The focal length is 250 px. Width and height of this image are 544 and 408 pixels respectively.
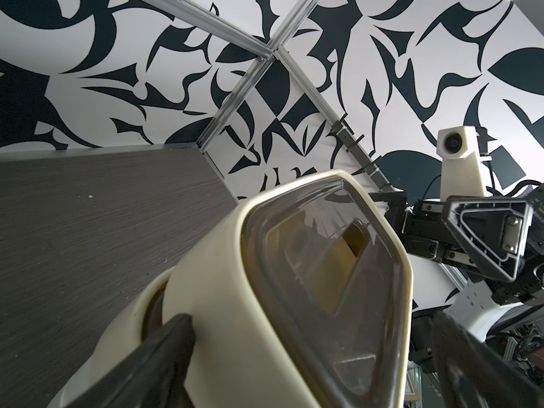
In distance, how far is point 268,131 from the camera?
896mm

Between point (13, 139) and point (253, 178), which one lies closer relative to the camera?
point (13, 139)

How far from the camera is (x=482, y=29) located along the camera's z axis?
1.710 ft

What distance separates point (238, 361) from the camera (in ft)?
0.29

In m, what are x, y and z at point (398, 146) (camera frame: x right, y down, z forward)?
(0.382, -0.163, 0.688)

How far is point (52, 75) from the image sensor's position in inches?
20.47

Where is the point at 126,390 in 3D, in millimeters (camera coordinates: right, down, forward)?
(-36, 44, 72)

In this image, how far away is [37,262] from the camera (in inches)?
19.59

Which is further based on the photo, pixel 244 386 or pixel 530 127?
pixel 530 127

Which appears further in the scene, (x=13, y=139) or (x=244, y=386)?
(x=13, y=139)

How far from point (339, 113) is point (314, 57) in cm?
18.2

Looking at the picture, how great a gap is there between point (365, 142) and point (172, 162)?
626 millimetres

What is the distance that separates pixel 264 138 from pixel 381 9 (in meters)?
0.52

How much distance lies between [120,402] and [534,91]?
2.778 feet

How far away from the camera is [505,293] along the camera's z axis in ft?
0.98

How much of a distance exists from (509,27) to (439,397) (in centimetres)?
94.5

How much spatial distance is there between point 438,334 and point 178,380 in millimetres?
94

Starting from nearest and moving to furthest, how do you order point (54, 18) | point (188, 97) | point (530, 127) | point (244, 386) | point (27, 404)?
1. point (244, 386)
2. point (27, 404)
3. point (54, 18)
4. point (530, 127)
5. point (188, 97)

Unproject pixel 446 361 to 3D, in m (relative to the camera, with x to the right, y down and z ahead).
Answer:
(0.060, 0.051, 0.080)

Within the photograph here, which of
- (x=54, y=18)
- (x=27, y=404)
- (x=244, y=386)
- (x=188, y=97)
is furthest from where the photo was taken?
(x=188, y=97)

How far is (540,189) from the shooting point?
225 mm

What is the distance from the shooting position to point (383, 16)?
0.63m

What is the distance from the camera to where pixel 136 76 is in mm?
627
